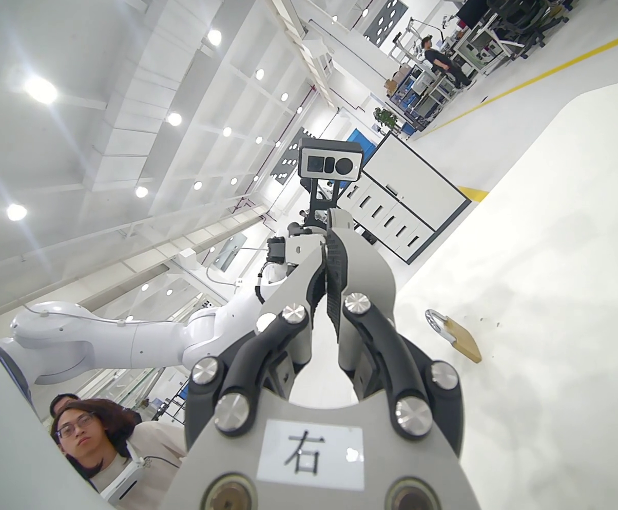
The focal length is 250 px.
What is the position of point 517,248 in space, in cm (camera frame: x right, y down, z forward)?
(25.1, -0.8, 27.9)

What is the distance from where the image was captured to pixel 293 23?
156.80 inches

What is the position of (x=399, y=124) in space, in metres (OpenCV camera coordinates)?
(2.300, -3.306, 5.951)

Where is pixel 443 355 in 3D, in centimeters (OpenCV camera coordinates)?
(16.3, 12.1, 28.8)

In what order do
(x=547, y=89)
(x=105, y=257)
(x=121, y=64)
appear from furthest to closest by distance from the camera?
(x=105, y=257) > (x=121, y=64) > (x=547, y=89)

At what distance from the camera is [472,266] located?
0.34 m

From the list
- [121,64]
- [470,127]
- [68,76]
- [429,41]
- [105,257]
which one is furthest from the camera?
[429,41]

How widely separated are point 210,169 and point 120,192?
1.98 metres

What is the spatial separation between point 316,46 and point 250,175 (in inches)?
129.36

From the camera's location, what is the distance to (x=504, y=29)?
295.7cm

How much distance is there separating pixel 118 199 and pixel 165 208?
42.06 inches

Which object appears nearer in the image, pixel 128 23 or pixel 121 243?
pixel 128 23

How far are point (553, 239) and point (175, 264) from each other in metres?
6.03

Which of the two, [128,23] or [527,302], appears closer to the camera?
[527,302]

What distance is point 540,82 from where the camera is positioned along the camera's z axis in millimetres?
2045

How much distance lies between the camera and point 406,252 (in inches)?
93.48

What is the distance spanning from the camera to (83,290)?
12.817ft

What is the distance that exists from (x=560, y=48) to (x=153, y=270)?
272.51 inches

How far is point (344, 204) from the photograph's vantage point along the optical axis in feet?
7.71

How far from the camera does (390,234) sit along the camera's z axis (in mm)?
2347

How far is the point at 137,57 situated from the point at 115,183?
1755 millimetres

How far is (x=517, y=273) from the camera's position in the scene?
10.21 inches

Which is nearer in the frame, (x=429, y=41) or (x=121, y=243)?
(x=121, y=243)
